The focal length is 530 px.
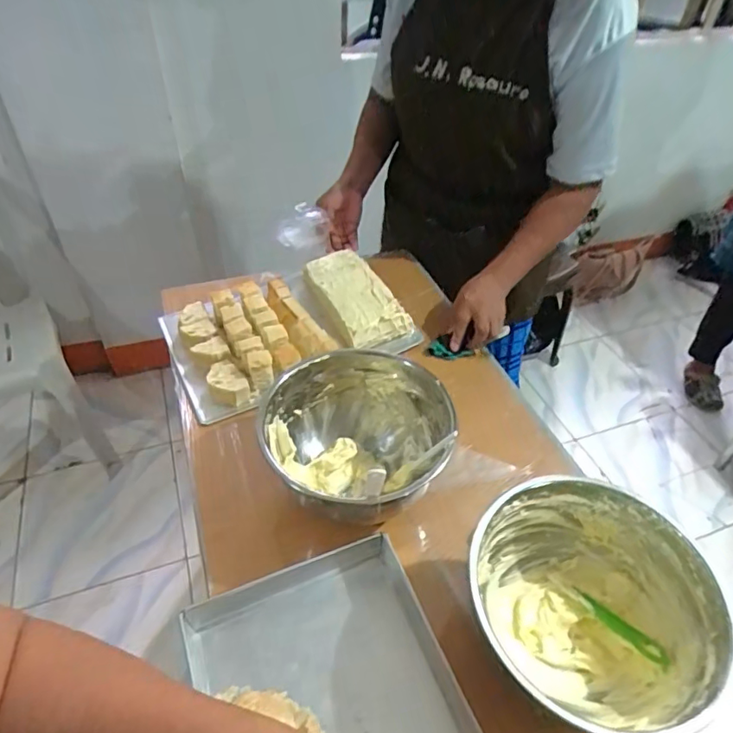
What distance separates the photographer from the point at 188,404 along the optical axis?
73.5cm

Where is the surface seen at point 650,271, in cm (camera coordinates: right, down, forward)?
(108.4, -36.1, 203.2)

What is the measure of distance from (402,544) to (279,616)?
0.489ft

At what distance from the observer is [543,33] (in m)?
0.692

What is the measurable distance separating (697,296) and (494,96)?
1558 mm

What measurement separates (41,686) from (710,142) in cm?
215.9

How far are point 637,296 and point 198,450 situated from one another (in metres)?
1.815

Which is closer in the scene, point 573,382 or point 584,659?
point 584,659

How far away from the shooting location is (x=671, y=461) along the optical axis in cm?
153.2

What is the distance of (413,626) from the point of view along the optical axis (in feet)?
1.726

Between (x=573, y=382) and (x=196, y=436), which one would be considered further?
(x=573, y=382)

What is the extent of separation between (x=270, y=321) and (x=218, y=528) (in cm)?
29.4

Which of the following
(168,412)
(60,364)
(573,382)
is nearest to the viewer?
(60,364)

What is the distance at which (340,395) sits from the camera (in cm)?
66.9

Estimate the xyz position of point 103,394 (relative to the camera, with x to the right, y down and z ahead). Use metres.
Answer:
(-0.805, 0.086, 1.627)

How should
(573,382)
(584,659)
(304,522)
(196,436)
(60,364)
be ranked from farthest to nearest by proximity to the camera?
(573,382)
(60,364)
(196,436)
(304,522)
(584,659)

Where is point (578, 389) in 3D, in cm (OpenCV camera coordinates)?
(68.7, 7.4, 172.4)

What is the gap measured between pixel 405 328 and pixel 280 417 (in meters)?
0.273

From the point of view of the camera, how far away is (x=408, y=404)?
660 mm

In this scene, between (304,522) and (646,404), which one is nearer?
(304,522)

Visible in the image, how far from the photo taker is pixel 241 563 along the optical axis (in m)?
0.611

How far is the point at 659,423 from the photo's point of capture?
1.620m

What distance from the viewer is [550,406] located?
165.1 cm
